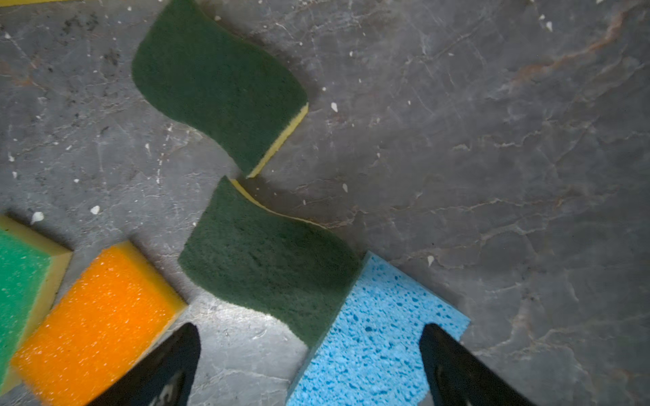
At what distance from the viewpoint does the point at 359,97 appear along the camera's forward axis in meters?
0.17

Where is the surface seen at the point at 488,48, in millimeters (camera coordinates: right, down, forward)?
(127, -103, 162)

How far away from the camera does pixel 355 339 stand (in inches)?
6.10

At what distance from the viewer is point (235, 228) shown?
15.3 cm

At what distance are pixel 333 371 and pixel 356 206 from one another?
0.11 metres

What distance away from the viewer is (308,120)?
6.73 inches

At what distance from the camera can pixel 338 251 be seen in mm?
150

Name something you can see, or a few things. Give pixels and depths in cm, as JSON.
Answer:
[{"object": "light blue sponge", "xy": [376, 334], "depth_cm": 15.4}]

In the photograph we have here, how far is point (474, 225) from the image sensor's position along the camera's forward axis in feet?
0.54

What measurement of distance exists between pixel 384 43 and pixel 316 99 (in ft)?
0.20

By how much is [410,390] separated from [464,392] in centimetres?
10.9

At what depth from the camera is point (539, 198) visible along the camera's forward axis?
6.32 inches

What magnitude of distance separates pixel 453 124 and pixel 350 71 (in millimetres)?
83

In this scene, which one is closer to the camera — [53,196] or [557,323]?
[557,323]

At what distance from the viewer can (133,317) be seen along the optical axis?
0.16 meters

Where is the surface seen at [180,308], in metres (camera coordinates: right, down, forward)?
(-0.098, 0.075, 0.172)
